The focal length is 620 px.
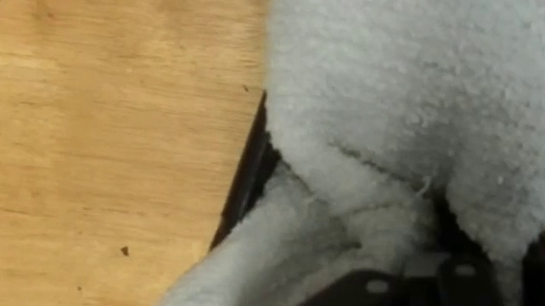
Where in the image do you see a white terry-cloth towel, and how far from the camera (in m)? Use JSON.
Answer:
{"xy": [419, 19], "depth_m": 0.138}

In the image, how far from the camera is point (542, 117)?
0.132m

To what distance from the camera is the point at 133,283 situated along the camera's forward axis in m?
0.307

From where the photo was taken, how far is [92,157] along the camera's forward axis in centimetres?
30.3

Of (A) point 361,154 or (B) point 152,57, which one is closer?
(A) point 361,154

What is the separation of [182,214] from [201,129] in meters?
0.041

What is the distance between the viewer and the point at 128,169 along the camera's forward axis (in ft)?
0.991

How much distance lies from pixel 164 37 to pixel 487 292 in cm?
21.7

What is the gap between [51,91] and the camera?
302 mm

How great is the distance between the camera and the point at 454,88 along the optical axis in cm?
13.6

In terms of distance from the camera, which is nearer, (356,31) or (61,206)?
(356,31)

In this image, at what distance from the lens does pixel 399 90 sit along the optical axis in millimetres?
140

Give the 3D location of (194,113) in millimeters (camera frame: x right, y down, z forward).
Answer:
(-35, -18, 297)

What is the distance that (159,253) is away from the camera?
305 mm

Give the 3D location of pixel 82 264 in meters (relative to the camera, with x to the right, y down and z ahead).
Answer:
(-0.087, 0.053, 0.309)

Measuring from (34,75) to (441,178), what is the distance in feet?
0.717

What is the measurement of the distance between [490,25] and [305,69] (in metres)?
0.044

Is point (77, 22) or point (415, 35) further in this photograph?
point (77, 22)
